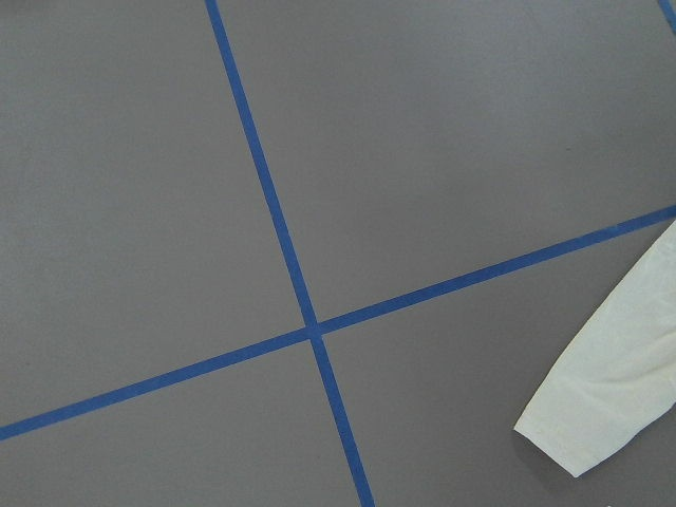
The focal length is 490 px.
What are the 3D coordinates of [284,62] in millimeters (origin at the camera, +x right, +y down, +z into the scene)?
(-48, -174, 441)

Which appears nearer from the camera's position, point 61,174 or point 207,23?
point 61,174

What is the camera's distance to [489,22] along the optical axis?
448 mm

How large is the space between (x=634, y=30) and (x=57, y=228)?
0.540 m

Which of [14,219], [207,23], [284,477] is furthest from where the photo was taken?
[207,23]

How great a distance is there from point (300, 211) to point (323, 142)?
0.215 feet

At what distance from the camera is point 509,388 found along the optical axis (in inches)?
15.18

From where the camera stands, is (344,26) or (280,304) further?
(344,26)

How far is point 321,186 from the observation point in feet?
1.372

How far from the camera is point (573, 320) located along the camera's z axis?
0.395 m

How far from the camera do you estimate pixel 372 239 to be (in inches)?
16.11

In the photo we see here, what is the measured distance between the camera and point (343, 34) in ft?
1.464

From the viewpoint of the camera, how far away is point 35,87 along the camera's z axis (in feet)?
1.436

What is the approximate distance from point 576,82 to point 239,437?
416mm

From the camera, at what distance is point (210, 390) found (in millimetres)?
386

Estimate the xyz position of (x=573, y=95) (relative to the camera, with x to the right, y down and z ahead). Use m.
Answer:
(0.207, -0.142, 0.434)

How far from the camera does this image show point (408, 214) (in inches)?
16.26

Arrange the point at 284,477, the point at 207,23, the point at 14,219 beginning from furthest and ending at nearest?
the point at 207,23, the point at 14,219, the point at 284,477

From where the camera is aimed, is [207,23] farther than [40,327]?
Yes

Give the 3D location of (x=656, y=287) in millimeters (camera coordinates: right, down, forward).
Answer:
(257, 25, 397)

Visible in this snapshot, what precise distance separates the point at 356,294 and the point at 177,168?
0.187 meters

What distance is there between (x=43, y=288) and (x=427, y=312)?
12.36 inches

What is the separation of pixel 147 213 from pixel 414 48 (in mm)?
277
